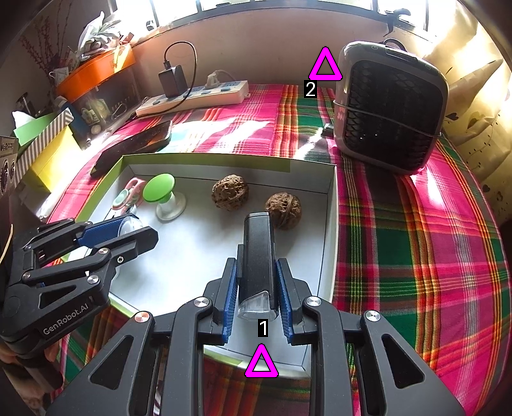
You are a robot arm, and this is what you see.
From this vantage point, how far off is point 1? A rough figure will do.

Roughly 10cm.

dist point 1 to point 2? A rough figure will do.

Roughly 51cm.

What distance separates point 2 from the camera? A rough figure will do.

Roughly 33cm.

